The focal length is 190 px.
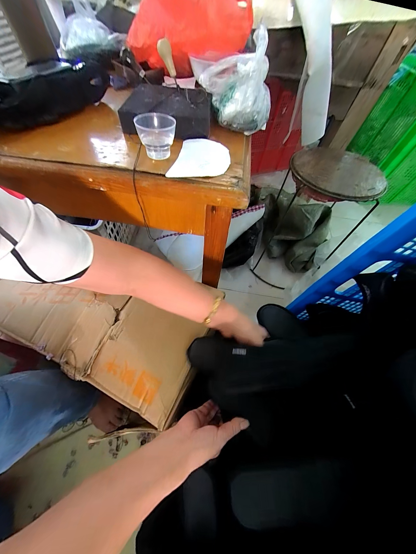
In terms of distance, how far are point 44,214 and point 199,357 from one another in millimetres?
331

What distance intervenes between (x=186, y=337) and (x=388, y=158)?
1.316 m

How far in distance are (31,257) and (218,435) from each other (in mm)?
364

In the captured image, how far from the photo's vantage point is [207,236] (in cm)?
37.8

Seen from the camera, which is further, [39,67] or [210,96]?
[39,67]

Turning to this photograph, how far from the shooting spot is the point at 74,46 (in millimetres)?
495

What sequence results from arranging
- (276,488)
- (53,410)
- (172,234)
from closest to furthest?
(276,488) → (53,410) → (172,234)

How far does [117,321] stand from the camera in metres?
0.430

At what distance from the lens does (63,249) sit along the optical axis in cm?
22.0

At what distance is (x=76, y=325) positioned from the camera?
432 millimetres

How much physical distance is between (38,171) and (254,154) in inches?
46.17

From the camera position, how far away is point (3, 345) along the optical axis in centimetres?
52.2

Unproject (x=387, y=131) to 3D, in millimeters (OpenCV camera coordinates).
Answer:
(1063, -866, 1167)

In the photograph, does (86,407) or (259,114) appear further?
(86,407)

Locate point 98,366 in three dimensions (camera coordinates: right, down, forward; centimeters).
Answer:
(-22.8, 18.6, 40.3)

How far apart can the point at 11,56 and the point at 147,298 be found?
7.448ft

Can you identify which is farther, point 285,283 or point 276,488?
point 285,283

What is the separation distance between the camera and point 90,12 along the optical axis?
1.586 ft

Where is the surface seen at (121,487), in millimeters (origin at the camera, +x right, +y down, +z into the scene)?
(-104, 251, 233)

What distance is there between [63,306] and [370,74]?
1.117 m

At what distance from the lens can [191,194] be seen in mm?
282

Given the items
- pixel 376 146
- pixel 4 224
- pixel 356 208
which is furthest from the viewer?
pixel 376 146

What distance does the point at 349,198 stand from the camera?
52.1cm
